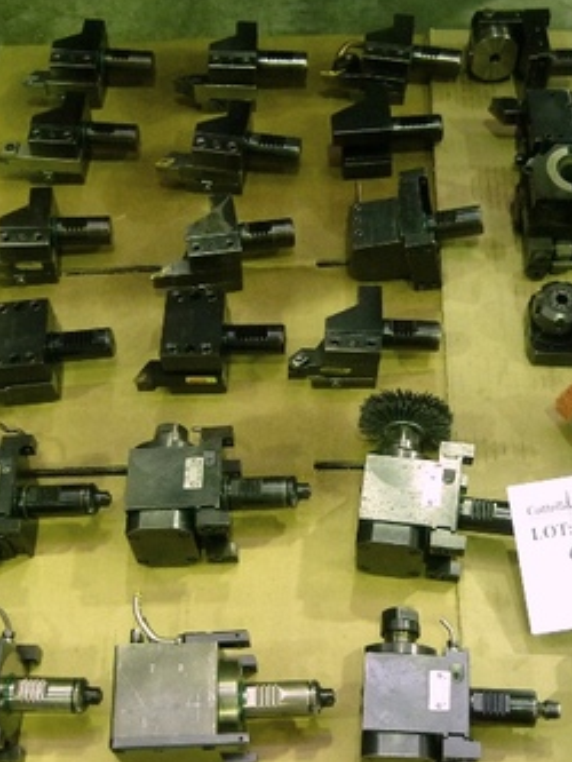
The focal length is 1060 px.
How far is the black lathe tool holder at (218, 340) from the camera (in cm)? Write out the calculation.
Edges: (136, 386), (285, 328)
True size ≈ 17.0 cm
Size in the image = √((285 - 136)² + (386 - 328)²) = 160 px
Distance from the camera = focal length · true size / size in the image = 1060 · 17.0 / 160 = 112.6 cm
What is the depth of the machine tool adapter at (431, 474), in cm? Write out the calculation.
Edges: (431, 394), (431, 579)
True size ≈ 16.6 cm
Size in the image = 579 - 394 = 185 px
Distance from the camera = focal length · true size / size in the image = 1060 · 16.6 / 185 = 95.1 cm
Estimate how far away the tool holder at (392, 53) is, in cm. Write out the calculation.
Edges: (323, 72), (462, 54)
True size ≈ 17.3 cm
Size in the image = √((462 - 323)² + (72 - 54)²) = 140 px
Distance from the camera = focal length · true size / size in the image = 1060 · 17.3 / 140 = 131.0 cm
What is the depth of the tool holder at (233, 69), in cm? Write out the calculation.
Edges: (174, 85), (306, 52)
True size ≈ 15.9 cm
Size in the image = √((306 - 174)² + (85 - 52)²) = 136 px
Distance from the camera = focal length · true size / size in the image = 1060 · 15.9 / 136 = 123.9 cm
